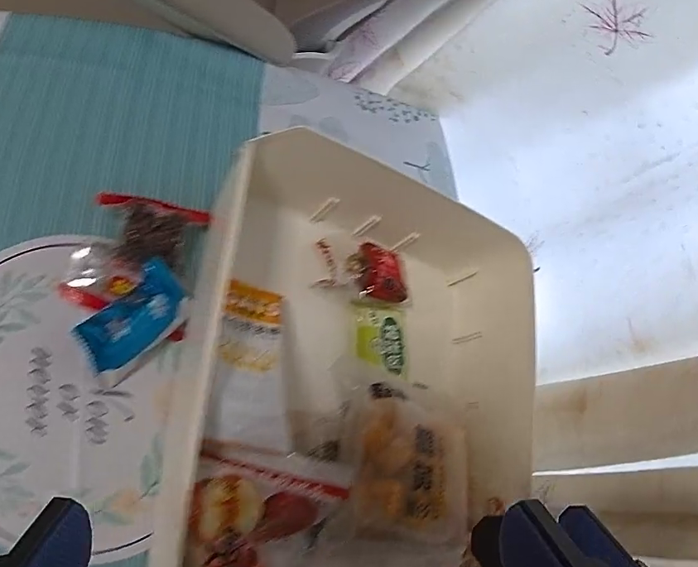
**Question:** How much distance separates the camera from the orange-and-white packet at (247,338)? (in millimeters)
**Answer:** 293 millimeters

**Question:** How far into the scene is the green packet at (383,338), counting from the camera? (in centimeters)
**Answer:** 38.4 centimeters

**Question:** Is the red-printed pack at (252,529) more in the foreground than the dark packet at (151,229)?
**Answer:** yes

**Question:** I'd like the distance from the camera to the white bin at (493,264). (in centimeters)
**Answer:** 42.8 centimeters

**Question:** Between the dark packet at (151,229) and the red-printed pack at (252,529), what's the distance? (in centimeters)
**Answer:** 19.4 centimeters

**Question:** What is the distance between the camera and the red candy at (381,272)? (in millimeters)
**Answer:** 380 millimeters

